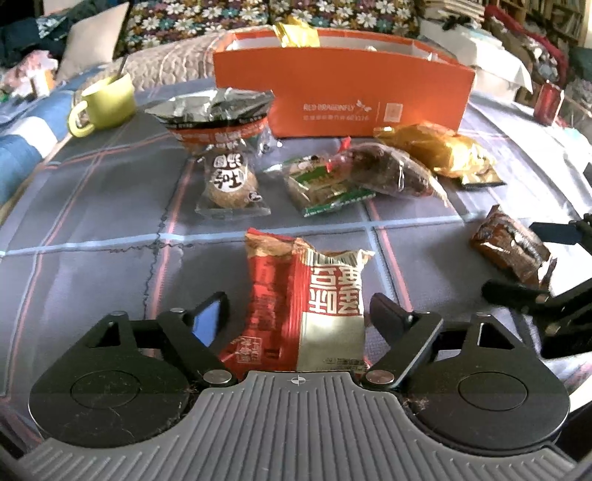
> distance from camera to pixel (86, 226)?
20.1 cm
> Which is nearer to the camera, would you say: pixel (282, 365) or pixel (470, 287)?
pixel (282, 365)
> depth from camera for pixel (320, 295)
13.4 cm
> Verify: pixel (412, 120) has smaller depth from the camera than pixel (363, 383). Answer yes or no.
no
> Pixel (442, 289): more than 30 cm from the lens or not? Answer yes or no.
no
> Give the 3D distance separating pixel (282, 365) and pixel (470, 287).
14.4 cm
